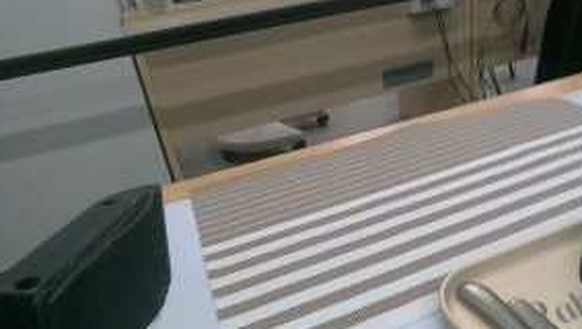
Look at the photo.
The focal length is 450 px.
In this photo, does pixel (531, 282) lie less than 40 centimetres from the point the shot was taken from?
yes
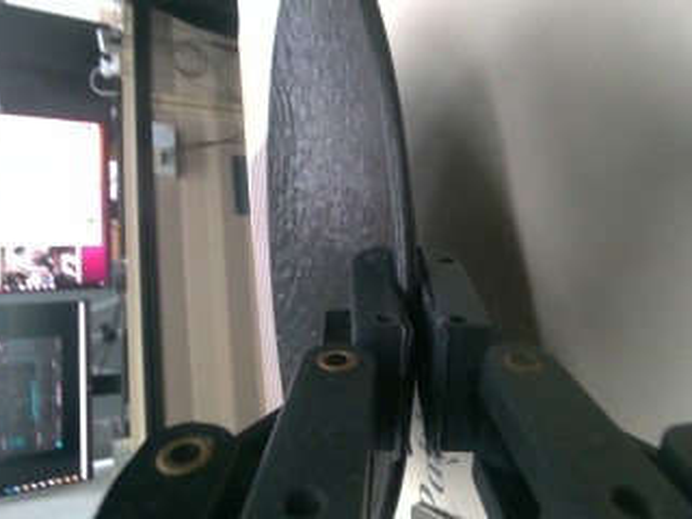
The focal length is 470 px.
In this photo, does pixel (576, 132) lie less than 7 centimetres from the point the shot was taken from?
no
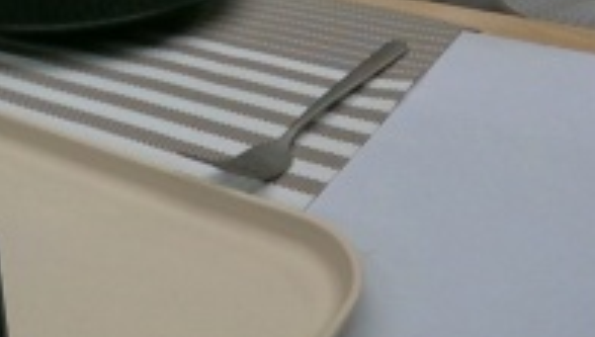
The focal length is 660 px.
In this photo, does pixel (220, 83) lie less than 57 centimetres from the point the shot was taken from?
yes
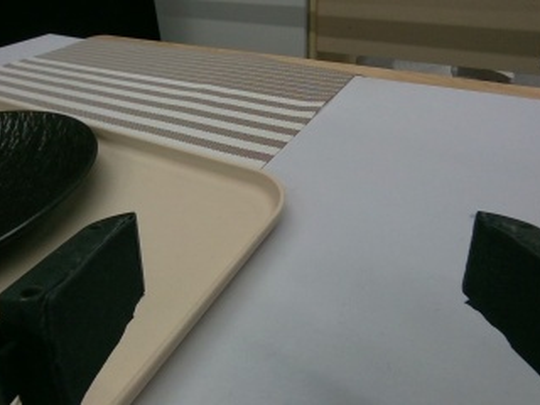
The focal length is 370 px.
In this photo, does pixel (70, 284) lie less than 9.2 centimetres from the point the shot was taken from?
yes
